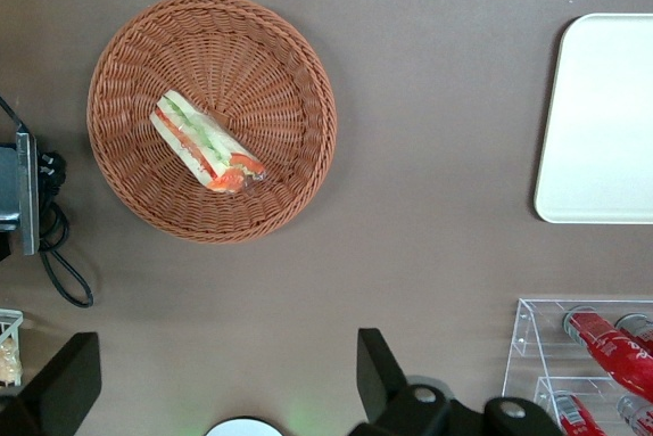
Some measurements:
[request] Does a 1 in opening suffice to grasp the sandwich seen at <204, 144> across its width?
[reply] No.
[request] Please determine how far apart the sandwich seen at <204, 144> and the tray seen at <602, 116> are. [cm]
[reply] Around 49.9 cm, point to point.
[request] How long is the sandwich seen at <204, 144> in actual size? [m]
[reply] Around 0.145 m, longest side.
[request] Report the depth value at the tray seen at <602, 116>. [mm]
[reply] Roughly 559 mm.
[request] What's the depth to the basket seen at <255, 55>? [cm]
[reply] That's 53.2 cm.
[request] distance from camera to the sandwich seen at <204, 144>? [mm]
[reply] It's about 474 mm away.
